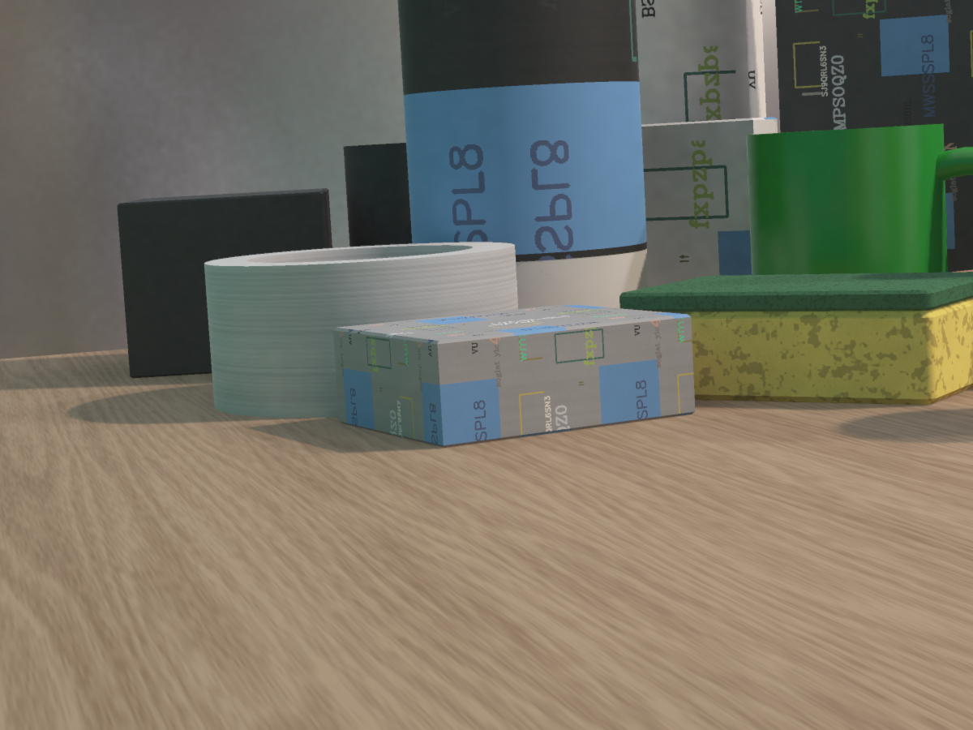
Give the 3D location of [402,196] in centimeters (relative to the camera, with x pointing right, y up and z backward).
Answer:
(-3.5, 6.9, -81.8)

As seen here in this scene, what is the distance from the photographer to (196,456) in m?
0.554

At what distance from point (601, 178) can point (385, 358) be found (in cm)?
16.9

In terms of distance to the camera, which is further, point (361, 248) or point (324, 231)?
point (324, 231)

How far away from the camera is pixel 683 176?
80.2cm

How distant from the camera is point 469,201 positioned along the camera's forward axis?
0.707m

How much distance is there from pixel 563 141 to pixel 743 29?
20.3 cm

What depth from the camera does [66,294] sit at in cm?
432.1

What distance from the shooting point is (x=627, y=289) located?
0.721 m

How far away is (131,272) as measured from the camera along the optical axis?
0.761 m

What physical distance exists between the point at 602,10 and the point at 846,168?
103 mm

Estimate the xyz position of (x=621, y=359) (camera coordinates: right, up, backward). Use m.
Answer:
(0.039, 0.002, -0.568)

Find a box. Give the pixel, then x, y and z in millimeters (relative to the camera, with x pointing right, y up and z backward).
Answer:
(514, 372), at (8, -2, -551)

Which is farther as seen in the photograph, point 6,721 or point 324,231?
point 324,231

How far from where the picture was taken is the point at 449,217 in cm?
71.3

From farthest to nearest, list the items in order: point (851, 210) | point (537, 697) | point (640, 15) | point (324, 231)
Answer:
point (640, 15) → point (324, 231) → point (851, 210) → point (537, 697)

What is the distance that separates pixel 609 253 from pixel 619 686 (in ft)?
1.399

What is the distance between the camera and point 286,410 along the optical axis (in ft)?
2.048
